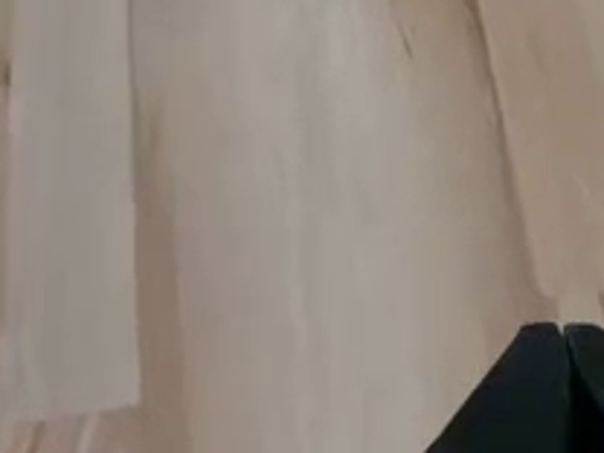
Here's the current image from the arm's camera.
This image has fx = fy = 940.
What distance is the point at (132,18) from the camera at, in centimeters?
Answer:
39.2 centimeters
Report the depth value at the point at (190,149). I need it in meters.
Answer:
0.365 meters
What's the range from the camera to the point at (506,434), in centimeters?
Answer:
7.6 centimeters
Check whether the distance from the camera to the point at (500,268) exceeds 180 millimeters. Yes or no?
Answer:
Yes
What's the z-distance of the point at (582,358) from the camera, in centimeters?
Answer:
9.2 centimeters
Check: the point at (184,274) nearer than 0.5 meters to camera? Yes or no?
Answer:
Yes
